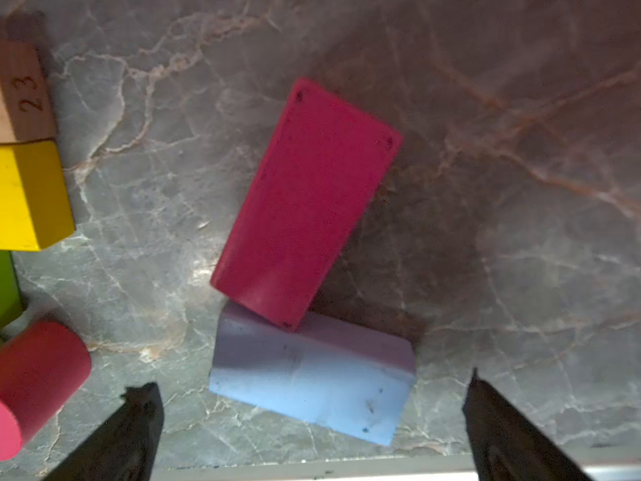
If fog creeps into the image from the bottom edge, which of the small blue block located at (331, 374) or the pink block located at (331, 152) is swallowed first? The small blue block
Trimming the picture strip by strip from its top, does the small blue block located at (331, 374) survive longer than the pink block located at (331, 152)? Yes
